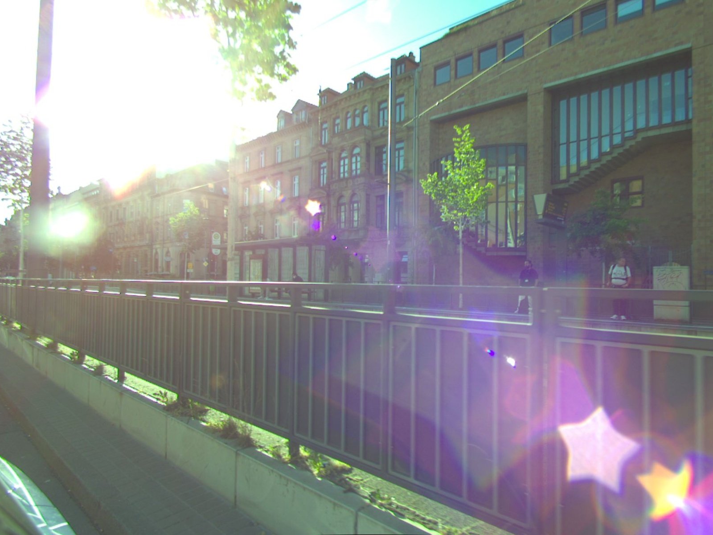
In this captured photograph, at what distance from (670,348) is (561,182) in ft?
70.0

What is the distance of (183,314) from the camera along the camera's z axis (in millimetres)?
15475

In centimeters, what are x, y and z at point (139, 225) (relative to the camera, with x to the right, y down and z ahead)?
(-3348, -626, 7019)

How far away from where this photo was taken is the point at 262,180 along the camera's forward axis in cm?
4748

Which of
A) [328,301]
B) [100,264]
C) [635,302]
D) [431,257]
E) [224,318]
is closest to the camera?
[635,302]

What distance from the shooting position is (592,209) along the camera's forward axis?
21986 mm

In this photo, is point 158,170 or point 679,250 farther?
point 158,170

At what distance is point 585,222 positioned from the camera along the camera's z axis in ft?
71.4

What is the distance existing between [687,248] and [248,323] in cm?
2460

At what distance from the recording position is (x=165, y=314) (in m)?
15.5

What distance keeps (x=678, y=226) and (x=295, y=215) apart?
31071 mm

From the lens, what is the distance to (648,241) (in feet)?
83.4

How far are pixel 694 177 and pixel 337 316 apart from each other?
62.8 ft

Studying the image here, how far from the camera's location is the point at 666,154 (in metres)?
24.9

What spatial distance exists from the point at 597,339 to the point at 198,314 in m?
12.5

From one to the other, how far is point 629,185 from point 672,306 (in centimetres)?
1847

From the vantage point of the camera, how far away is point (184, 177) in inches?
2467

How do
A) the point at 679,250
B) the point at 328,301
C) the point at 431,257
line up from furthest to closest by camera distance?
the point at 431,257
the point at 679,250
the point at 328,301

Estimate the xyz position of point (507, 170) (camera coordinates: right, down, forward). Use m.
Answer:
(9.35, -5.88, 27.18)

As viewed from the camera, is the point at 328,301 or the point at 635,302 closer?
the point at 635,302

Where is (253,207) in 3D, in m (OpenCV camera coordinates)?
(-11.02, -6.22, 48.44)

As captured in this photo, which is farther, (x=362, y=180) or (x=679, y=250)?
(x=362, y=180)

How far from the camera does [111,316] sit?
4.73 m
